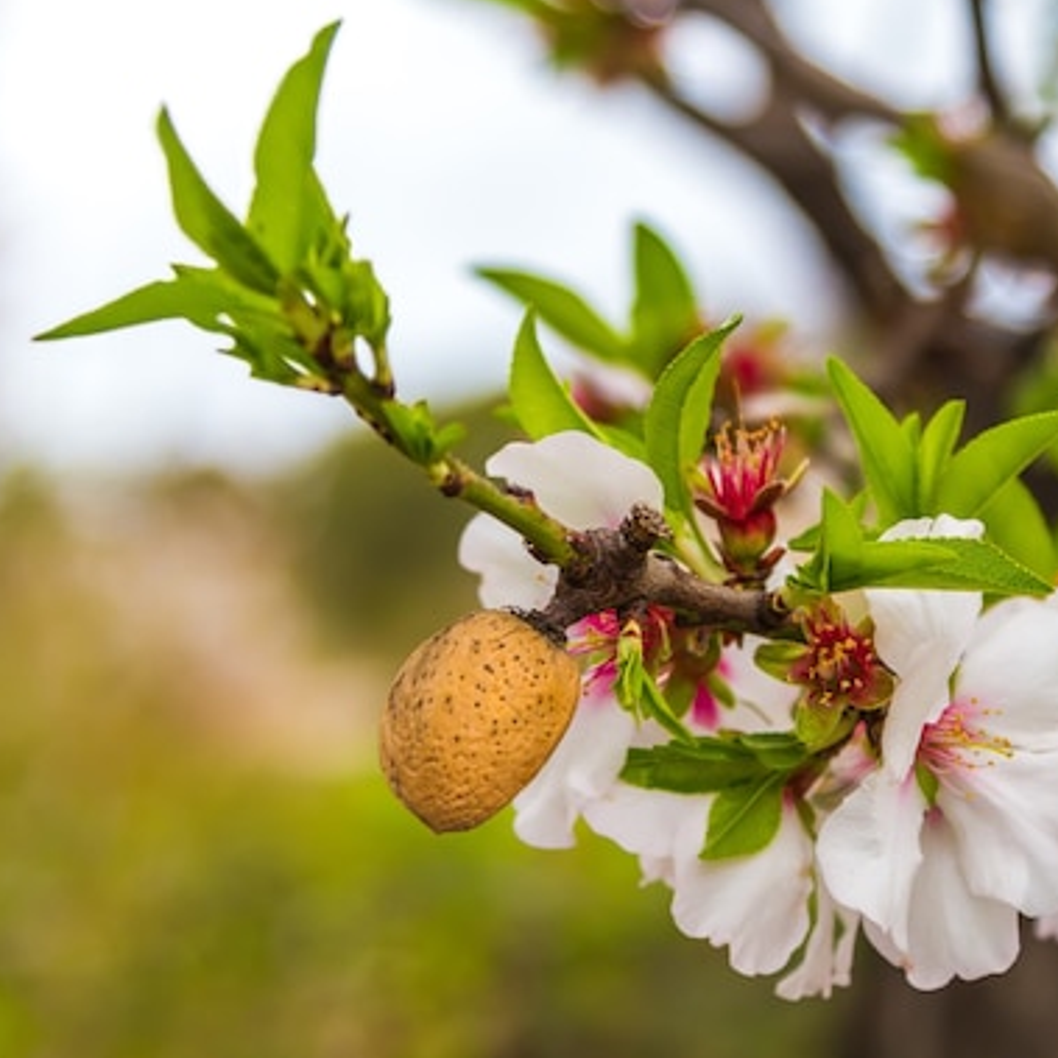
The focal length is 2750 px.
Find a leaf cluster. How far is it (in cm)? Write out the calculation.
Location: (280, 274)
Edge pixels: (163, 113), (414, 459)
Size in pixels = sqrt((414 - 163)**2 + (459 - 113)**2) = 427 px
Actual size ~ 5.4 cm
Distance from the camera = focal length * actual size / size in pixels = 2750 * 5.4 / 427 = 34.8 cm
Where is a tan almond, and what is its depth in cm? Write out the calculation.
Location: (475, 718)
Edge pixels: (411, 810), (537, 629)
Size in pixels = sqrt((537 - 411)**2 + (810 - 629)**2) = 221 px
Actual size ~ 2.6 cm
Distance from the camera = focal length * actual size / size in pixels = 2750 * 2.6 / 221 = 32.4 cm
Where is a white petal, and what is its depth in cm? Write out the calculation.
Location: (919, 640)
Edge pixels: (903, 774), (939, 517)
Size in pixels = sqrt((939 - 903)**2 + (774 - 517)**2) = 260 px
Actual size ~ 3.2 cm
Distance from the camera = focal length * actual size / size in pixels = 2750 * 3.2 / 260 = 33.8 cm
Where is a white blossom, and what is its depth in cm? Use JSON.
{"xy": [986, 774], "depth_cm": 35.7}
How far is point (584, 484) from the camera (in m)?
0.346
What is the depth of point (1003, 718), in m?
0.357
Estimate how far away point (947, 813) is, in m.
0.360
